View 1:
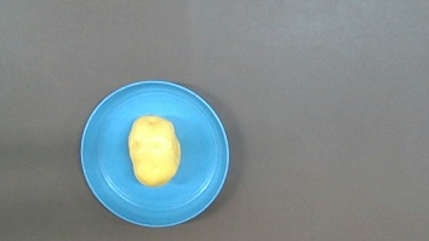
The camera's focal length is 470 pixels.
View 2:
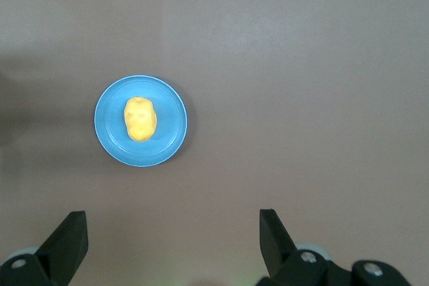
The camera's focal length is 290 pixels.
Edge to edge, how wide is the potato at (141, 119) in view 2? Roughly 6.3cm
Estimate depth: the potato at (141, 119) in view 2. Roughly 57.9cm
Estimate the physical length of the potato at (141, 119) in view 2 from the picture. Roughly 8.9cm
